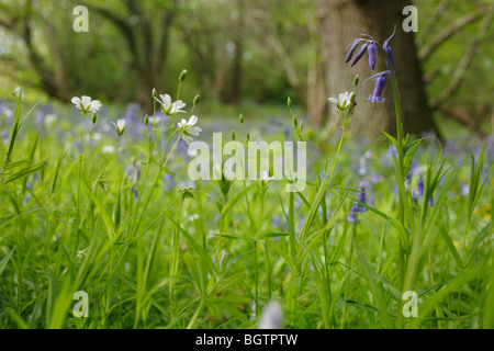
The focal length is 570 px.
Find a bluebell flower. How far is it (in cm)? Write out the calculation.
Position in the image: (389, 51)
Edges: (389, 69), (393, 31)
Span in pixels = √((393 − 389)² + (69 − 31)²) = 38 px
True span ≈ 2.6 cm
Depth = focal length × true span / span in pixels = 570 × 2.6 / 38 = 39.0 cm
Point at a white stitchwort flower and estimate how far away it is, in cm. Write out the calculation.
Position in the image: (87, 104)
Edges: (70, 100), (100, 106)
Span in pixels = √((100 − 70)² + (106 − 100)²) = 31 px
True span ≈ 2.2 cm
Depth = focal length × true span / span in pixels = 570 × 2.2 / 31 = 40.5 cm
